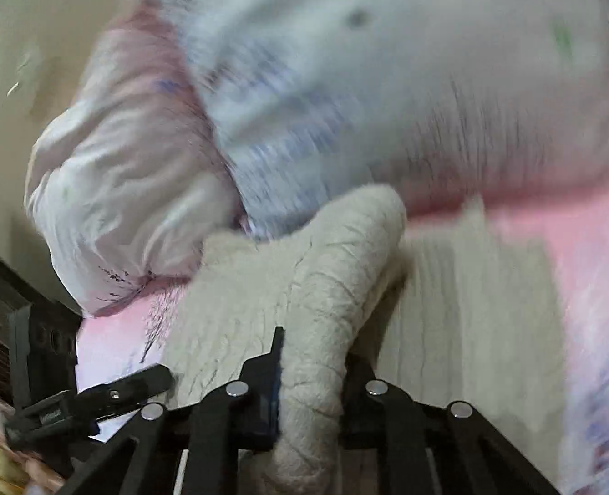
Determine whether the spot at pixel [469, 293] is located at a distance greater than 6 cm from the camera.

yes

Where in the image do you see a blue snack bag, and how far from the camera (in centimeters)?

can't see any blue snack bag

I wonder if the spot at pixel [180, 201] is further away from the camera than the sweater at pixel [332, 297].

yes

